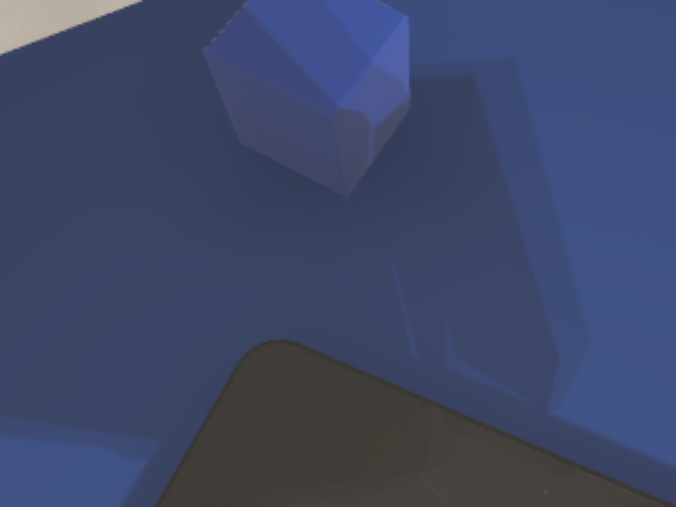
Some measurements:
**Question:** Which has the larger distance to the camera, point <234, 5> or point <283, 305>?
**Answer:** Point <234, 5> sits farther back.

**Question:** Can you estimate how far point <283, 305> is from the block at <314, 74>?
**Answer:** It comes to 2.1 in.

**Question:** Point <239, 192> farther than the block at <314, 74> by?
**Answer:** Point <239, 192> is 1.1 in farther back.

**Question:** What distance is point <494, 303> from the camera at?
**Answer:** Approximately 6.5 in.

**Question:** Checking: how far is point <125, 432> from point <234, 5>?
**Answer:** It's about 5.0 in.

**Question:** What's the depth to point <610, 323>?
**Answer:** 6.2 in from the camera.

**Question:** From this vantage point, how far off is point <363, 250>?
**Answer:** Estimated at 6.9 in.

